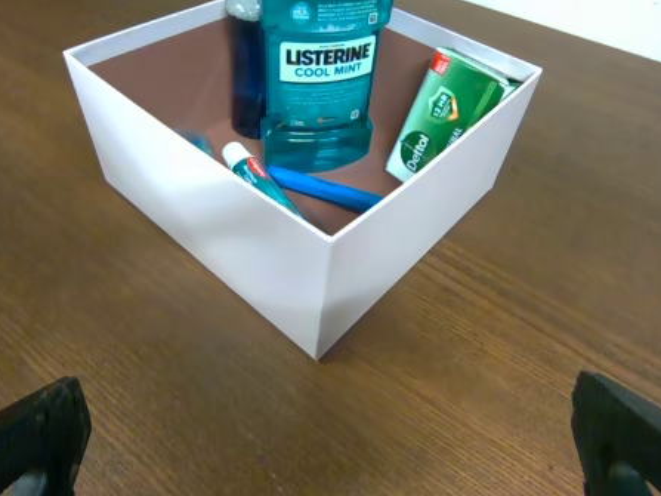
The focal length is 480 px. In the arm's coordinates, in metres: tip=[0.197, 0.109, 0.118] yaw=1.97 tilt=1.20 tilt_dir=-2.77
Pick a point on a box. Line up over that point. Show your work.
Box: pixel (221, 245)
Spot straight below the gripper: below the picture
Offset right in the picture ~ -0.043 m
Offset up in the picture ~ 0.124 m
Picture right, in the arm's axes = (cos(yaw), sin(yaw)) = (cos(1.97), sin(1.97)) = (-0.389, 0.921)
Picture up, in the arm's axes = (-sin(yaw), cos(yaw)) = (-0.921, -0.389)
Move = offset right * picture right + offset up * picture up = -0.043 * (-0.389, 0.921) + 0.124 * (-0.921, -0.389) = (-0.097, -0.088) m
New position = tip + move = (0.197, 0.109) + (-0.097, -0.088) = (0.100, 0.021) m
Distance to move = sqrt((-0.097)**2 + (-0.088)**2) = 0.131 m
Lined up before moving (within 0.02 m)? 0.131 >= 0.02, so no
